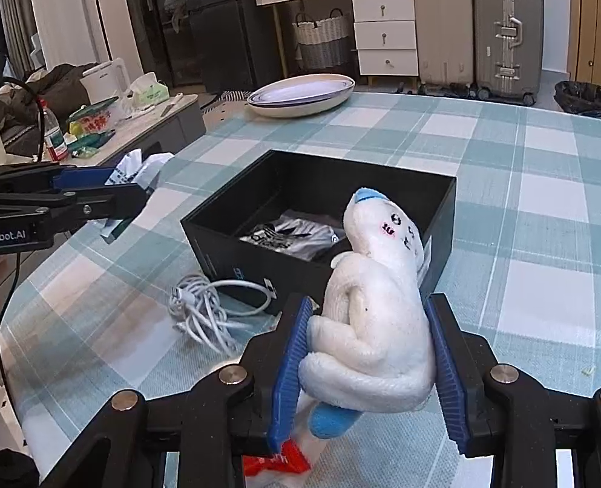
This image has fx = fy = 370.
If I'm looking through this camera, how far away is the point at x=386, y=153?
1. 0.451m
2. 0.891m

1. 0.451m

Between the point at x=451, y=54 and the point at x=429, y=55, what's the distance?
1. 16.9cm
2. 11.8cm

2. 11.8cm

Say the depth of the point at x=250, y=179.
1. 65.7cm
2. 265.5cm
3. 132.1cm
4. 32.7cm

4. 32.7cm

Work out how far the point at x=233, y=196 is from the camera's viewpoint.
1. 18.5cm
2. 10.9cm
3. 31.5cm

3. 31.5cm

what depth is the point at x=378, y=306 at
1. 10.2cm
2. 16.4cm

1. 10.2cm

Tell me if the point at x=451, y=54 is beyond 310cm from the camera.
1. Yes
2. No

2. No

